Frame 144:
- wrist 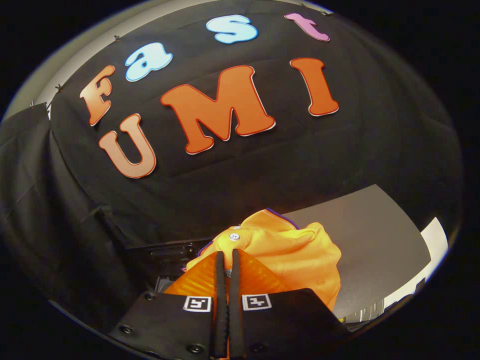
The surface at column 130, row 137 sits 23 inches from the camera.
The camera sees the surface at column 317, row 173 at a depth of 28 inches.
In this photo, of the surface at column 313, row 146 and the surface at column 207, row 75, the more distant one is the surface at column 313, row 146.
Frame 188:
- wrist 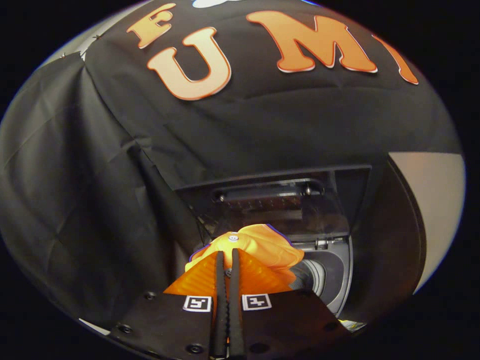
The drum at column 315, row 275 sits 13 inches from the camera.
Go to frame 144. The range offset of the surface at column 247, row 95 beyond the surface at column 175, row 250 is 6 inches.
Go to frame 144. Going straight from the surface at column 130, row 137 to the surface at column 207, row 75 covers 18 inches.
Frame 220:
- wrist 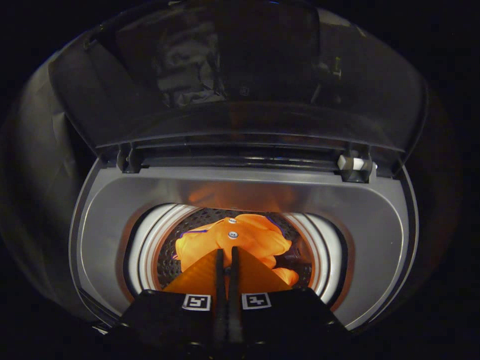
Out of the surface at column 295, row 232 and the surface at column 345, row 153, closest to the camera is the surface at column 345, row 153.
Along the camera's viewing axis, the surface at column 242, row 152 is 5 inches out.
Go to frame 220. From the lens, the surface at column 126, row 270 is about 5 inches away.
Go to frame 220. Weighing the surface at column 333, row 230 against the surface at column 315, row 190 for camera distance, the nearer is the surface at column 315, row 190.
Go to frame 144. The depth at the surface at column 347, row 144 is 25 inches.
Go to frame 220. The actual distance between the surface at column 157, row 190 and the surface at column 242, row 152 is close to 4 inches.
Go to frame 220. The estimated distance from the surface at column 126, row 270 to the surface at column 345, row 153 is 11 inches.
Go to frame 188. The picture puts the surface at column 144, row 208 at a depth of 26 inches.
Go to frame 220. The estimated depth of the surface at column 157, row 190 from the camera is 6 inches.
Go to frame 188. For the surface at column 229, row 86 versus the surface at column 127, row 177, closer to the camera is the surface at column 229, row 86.
